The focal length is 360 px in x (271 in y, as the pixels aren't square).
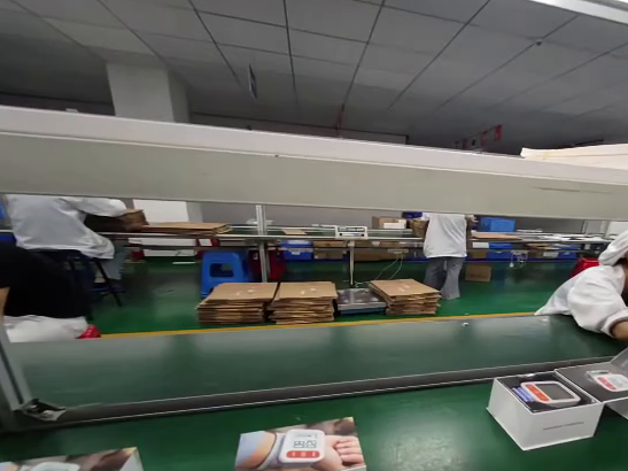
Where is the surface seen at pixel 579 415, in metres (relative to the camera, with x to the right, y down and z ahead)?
(0.392, 0.361, 0.419)

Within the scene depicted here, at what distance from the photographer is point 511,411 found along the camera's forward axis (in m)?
0.46

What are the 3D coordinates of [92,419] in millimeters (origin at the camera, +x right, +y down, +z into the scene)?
(-329, 374, 624)

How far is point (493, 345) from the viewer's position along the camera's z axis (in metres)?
0.97

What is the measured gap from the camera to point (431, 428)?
20.36 inches

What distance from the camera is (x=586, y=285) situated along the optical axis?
95.4 centimetres

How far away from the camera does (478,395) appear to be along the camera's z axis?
1.810 ft

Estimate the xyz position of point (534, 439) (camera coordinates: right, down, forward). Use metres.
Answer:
(0.315, 0.404, 0.422)

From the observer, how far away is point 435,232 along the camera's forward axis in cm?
330.4

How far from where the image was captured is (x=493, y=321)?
0.99 metres

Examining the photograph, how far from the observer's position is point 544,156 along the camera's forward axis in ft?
1.31

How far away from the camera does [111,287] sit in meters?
4.24
